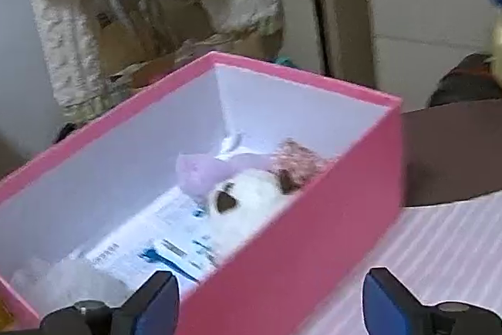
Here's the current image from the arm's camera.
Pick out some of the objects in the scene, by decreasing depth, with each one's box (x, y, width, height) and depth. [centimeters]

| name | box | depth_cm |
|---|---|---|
| pink object | [175, 153, 99, 49] | 46.3 |
| white card | [78, 188, 136, 107] | 46.1 |
| pink object | [271, 139, 57, 50] | 40.8 |
| white plush toy | [208, 169, 87, 93] | 38.4 |

